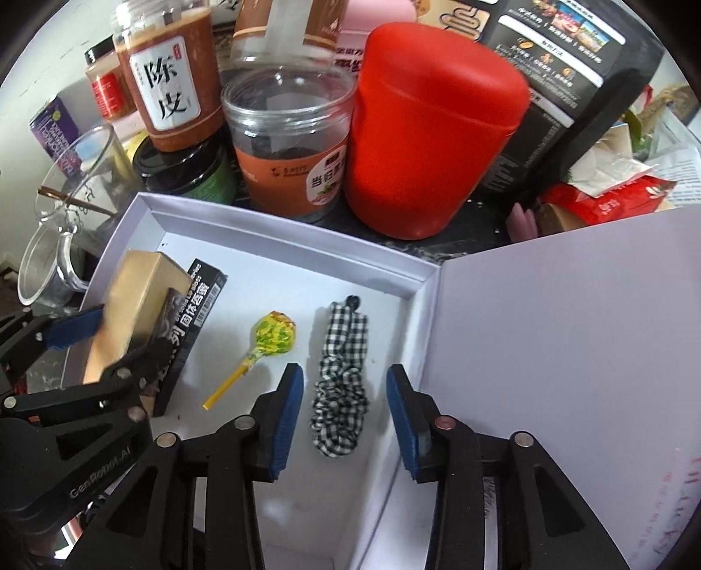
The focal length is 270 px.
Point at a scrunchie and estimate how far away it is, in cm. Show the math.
Location: (339, 372)
Endpoints: (319, 372), (364, 380)
Size in the image = √((364 − 319)² + (380 − 372)²) = 46 px
Actual size ≈ 2.7 cm
Depth = focal length × actual size / size in the image = 270 × 2.7 / 46 = 15.8 cm
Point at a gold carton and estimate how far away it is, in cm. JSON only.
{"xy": [131, 298], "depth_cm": 12.2}
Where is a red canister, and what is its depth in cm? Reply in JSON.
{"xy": [434, 131], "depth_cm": 11.5}
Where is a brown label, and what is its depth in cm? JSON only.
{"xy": [281, 185], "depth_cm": 16.5}
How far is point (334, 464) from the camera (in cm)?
15.9
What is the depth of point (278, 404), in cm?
8.4
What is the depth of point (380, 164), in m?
0.15
